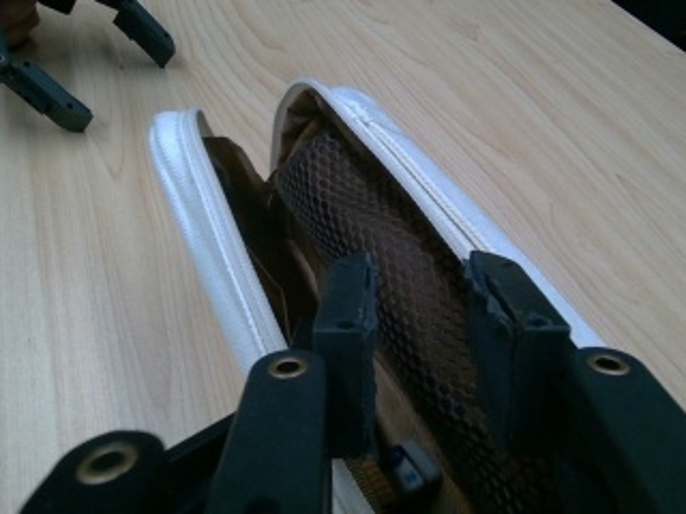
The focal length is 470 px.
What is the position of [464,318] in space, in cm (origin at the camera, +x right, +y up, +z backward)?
(3.4, -1.7, -12.8)

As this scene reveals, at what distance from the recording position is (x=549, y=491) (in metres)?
0.092

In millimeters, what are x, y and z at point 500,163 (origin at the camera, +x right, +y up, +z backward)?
(103, 61, -296)

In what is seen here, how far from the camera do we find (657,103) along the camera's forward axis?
347 millimetres

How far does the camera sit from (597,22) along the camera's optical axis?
1.378ft

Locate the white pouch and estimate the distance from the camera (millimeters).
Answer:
(209, 228), 115 millimeters

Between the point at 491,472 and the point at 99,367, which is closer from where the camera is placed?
the point at 491,472

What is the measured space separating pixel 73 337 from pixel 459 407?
0.589 feet

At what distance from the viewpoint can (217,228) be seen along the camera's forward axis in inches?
4.29

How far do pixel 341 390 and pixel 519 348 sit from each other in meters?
0.029

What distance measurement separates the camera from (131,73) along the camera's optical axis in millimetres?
337

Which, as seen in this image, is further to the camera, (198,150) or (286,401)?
(198,150)

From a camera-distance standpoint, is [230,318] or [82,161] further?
[82,161]

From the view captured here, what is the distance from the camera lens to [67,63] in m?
0.340

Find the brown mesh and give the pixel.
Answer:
[386,225]

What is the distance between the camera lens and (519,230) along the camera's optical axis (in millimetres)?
264

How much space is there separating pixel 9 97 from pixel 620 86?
440mm

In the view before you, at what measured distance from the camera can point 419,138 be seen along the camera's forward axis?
0.308 meters

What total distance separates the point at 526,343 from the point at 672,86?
1.354 ft
